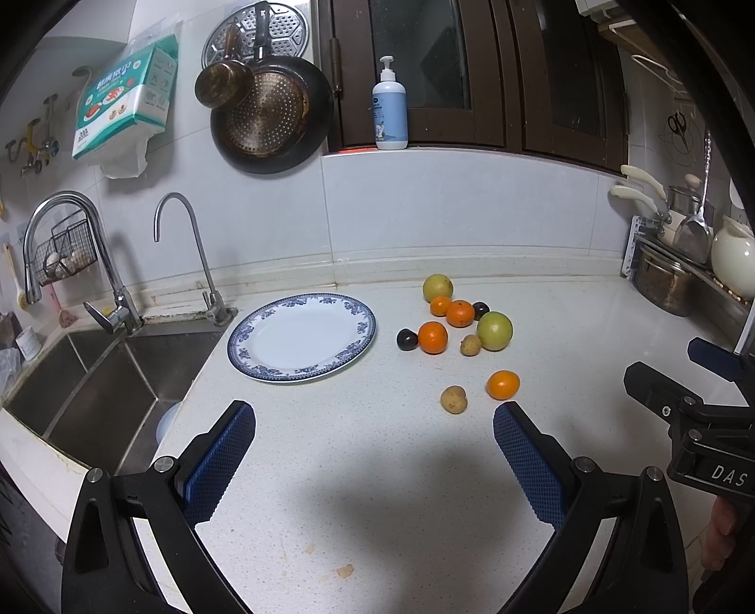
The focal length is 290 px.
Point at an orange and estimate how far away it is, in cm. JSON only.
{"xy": [433, 335], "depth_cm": 34.4}
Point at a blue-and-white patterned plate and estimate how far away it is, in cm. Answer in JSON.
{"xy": [300, 337], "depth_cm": 40.6}
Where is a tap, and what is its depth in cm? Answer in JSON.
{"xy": [124, 314], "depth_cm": 46.3}
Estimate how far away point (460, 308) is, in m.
0.394
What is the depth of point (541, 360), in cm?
33.1
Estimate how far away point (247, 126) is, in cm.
36.4
